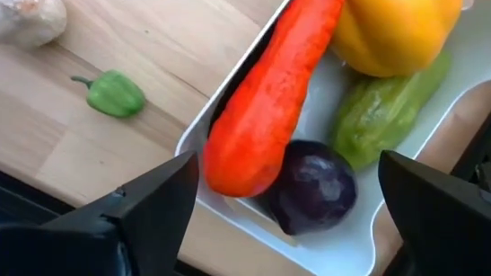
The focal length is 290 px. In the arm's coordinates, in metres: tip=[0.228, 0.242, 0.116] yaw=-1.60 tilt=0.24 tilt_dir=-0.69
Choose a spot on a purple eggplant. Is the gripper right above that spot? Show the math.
Purple eggplant: at (314, 187)
Spot straight below the gripper: (281, 144)
Gap right in the picture ≈ 0.026 m
Gap up in the picture ≈ -0.035 m
Picture right, in the arm's axes = (cos(yaw), sin(yaw)) = (cos(-1.60), sin(-1.60)) = (-0.029, -1.000)
Picture up, in the arm's axes = (-sin(yaw), cos(yaw)) = (1.000, -0.029)
Move = gap right × picture right + gap up × picture up = 0.026 × (-0.029, -1.000) + (-0.035) × (1.000, -0.029) = (-0.036, -0.025) m
Goal = tip + move = (0.228, 0.242) + (-0.036, -0.025) = (0.192, 0.217) m
Length of the move = √((-0.036)² + (-0.025)²) = 0.044 m
Lined up (within 0.02 m)? 0.044 ≥ 0.02, so no
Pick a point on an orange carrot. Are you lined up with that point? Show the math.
Orange carrot: at (281, 79)
Spot straight below the gripper: (281, 144)
Gap right in the picture ≈ 0.000 m
Gap up in the picture ≈ 0.030 m
Picture right, in the arm's axes = (cos(yaw), sin(yaw)) = (cos(-1.60), sin(-1.60)) = (-0.029, -1.000)
Picture up, in the arm's axes = (-sin(yaw), cos(yaw)) = (1.000, -0.029)
Move = gap right × picture right + gap up × picture up = 0.000 × (-0.029, -1.000) + 0.030 × (1.000, -0.029) = (0.030, -0.001) m
Goal = tip + move = (0.228, 0.242) + (0.030, -0.001) = (0.258, 0.241) m
Length of the move = √(0.030² + (-0.001)²) = 0.030 m
Lined up (within 0.02 m)? 0.030 ≥ 0.02, so no
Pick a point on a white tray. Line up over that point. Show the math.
White tray: at (483, 52)
Spot straight below the gripper: (281, 144)
Gap right in the picture ≈ 0.162 m
Gap up in the picture ≈ 0.047 m
Picture right, in the arm's axes = (cos(yaw), sin(yaw)) = (cos(-1.60), sin(-1.60)) = (-0.029, -1.000)
Picture up, in the arm's axes = (-sin(yaw), cos(yaw)) = (1.000, -0.029)
Move = gap right × picture right + gap up × picture up = 0.162 × (-0.029, -1.000) + 0.047 × (1.000, -0.029) = (0.042, -0.163) m
Goal = tip + move = (0.228, 0.242) + (0.042, -0.163) = (0.270, 0.079) m
Length of the move = √(0.042² + (-0.163)²) = 0.168 m
Lined up already (within 0.02 m)? 0.168 ≥ 0.02, so no
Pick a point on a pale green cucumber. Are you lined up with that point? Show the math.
Pale green cucumber: at (384, 109)
Spot straight below the gripper: (281, 144)
Gap right in the picture ≈ 0.084 m
Gap up in the picture ≈ 0.007 m
Picture right, in the arm's axes = (cos(yaw), sin(yaw)) = (cos(-1.60), sin(-1.60)) = (-0.029, -1.000)
Picture up, in the arm's axes = (-sin(yaw), cos(yaw)) = (1.000, -0.029)
Move = gap right × picture right + gap up × picture up = 0.084 × (-0.029, -1.000) + 0.007 × (1.000, -0.029) = (0.005, -0.084) m
Goal = tip + move = (0.228, 0.242) + (0.005, -0.084) = (0.233, 0.158) m
Length of the move = √(0.005² + (-0.084)²) = 0.084 m
Lined up (within 0.02 m)? 0.084 ≥ 0.02, so no
